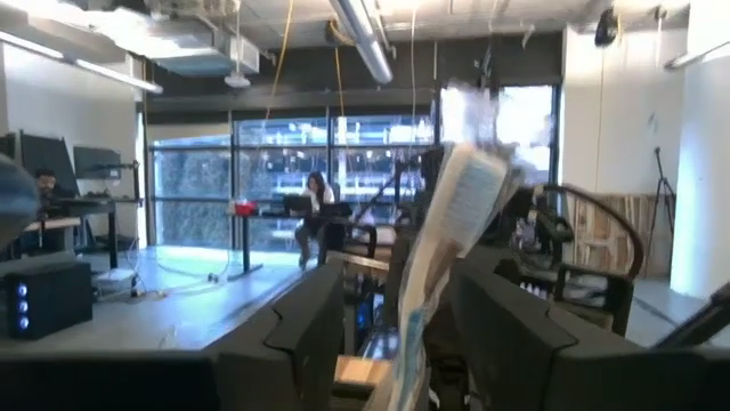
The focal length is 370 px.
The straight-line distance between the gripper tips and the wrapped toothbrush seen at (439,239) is 0.7 inches.
